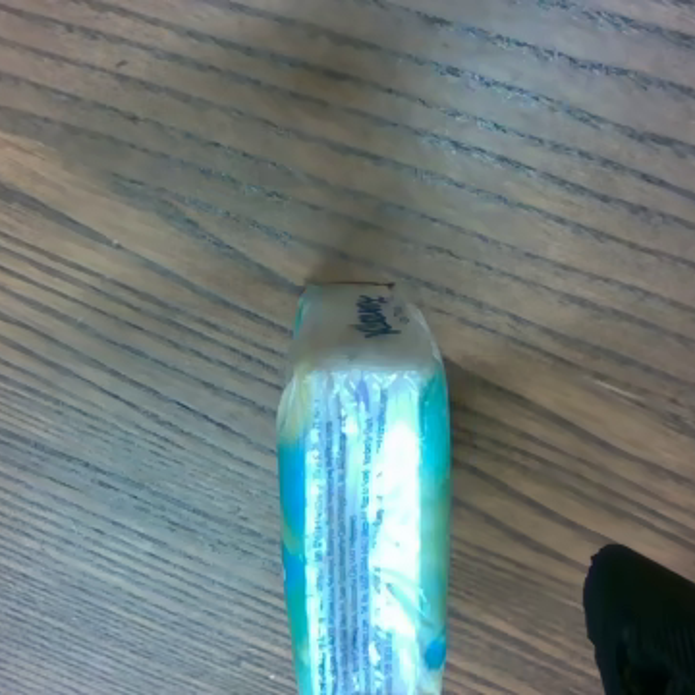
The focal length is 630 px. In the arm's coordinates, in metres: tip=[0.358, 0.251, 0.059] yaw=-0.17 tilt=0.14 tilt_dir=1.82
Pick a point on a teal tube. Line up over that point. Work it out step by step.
Teal tube: pixel (367, 504)
Going straight down, the gripper lands at: (289, 528)
Offset right in the image ≈ 0.013 m
Offset up in the image ≈ 0.005 m
Image right, in the arm's axes = (cos(yaw), sin(yaw)) = (cos(-0.17), sin(-0.17)) = (0.986, -0.169)
Image up, in the arm's axes = (-sin(yaw), cos(yaw)) = (0.169, 0.986)
Move = offset right × image right + offset up × image up = 0.013 × (0.986, -0.169) + 0.005 × (0.169, 0.986) = (0.014, 0.003) m
Goal = tip + move = (0.358, 0.251) + (0.014, 0.003) = (0.372, 0.254) m
Distance to move = √(0.014² + 0.003²) = 0.014 m
Lined up already (within 0.02 m)? 0.014 < 0.02, so yes
